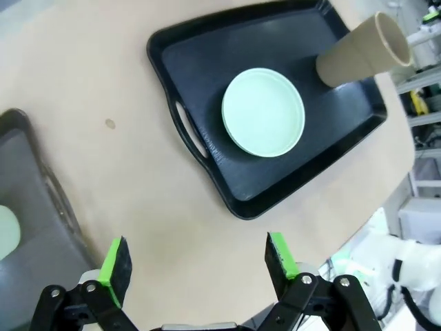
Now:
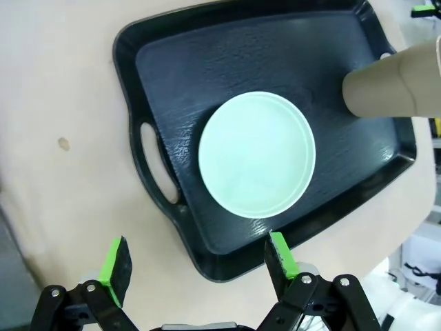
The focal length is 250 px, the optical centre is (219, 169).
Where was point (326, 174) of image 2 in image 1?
[315, 131]
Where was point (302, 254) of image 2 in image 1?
[309, 199]
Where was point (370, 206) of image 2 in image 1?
[356, 158]
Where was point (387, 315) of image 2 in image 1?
[395, 260]
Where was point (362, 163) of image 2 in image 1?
[342, 122]
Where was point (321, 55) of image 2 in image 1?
[296, 44]
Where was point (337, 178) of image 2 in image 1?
[324, 135]
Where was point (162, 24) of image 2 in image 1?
[180, 30]
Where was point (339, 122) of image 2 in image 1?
[318, 92]
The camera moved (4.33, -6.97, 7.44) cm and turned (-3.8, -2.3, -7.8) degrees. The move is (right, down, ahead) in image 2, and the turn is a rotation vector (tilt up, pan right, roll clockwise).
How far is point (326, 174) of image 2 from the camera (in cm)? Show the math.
Same point in image 1: (315, 131)
Lens distortion: too large to triangulate
Depth by eye ≈ 30.2 cm
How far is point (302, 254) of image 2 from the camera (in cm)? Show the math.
Same point in image 1: (309, 199)
Lens distortion: too large to triangulate
Depth by eye ≈ 30.9 cm
